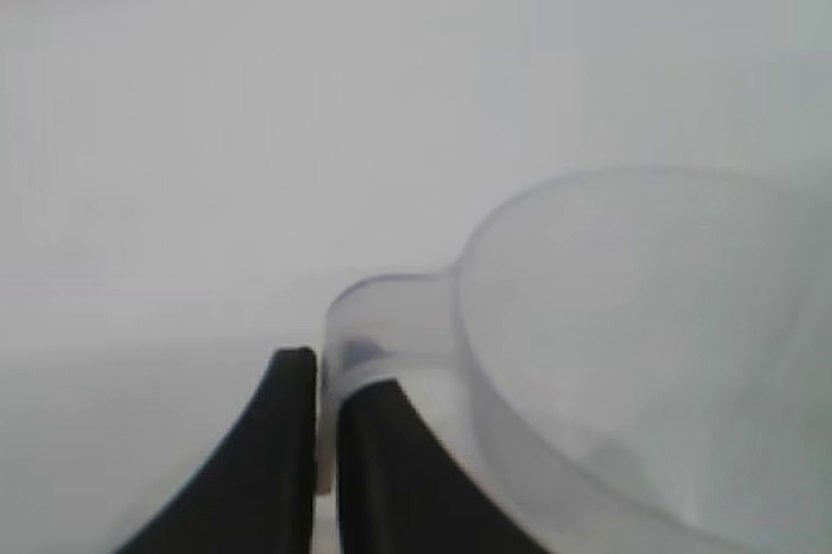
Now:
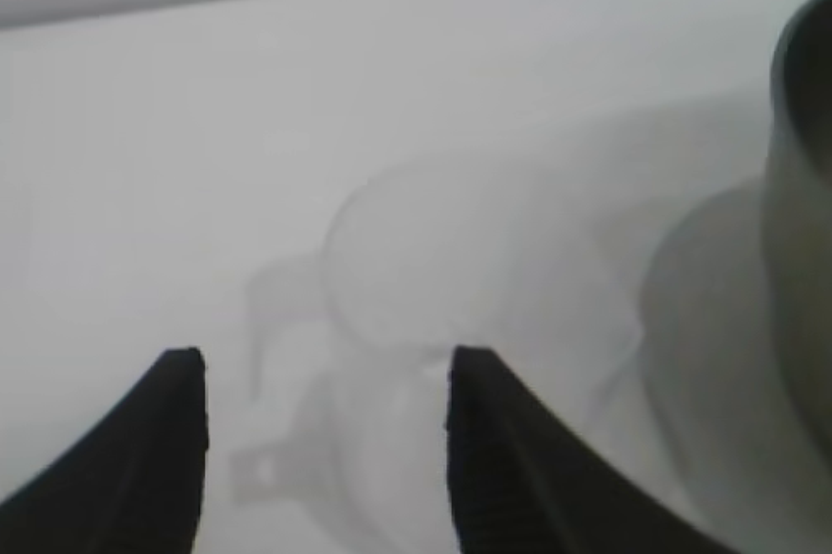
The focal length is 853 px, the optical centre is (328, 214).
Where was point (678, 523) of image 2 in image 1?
on the gripper
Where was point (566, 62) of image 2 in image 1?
[824, 60]
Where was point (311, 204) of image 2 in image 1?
[480, 211]
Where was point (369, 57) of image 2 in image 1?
[562, 30]
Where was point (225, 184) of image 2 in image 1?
[372, 172]
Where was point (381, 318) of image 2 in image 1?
[569, 383]
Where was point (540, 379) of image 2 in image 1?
[801, 511]
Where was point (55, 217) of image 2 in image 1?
[161, 190]
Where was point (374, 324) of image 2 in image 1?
[559, 391]
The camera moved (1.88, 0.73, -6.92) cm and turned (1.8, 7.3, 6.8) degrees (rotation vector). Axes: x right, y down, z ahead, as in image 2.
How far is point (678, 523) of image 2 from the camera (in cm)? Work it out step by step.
Same point in image 1: it moves with the camera, so can't triangulate
Depth ≈ 8.0 cm
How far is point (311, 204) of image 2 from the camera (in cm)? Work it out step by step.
Same point in image 1: (480, 211)
Lens distortion: small
Corrected for the turn = (480, 211) rotated by (-1.8, -7.3, -6.8) degrees = (370, 226)
Shift in x = 370 - 311 = 59 px
Pixels from centre = 370 - 328 = 42 px
Depth = (focal length * move right - pixels from centre * move ahead) / shift = (853 * 1.88 - 42 * (-6.92)) / 59 = (1603.64 - (-290.64)) / 59 = 1894.28 / 59 = 32.1 cm
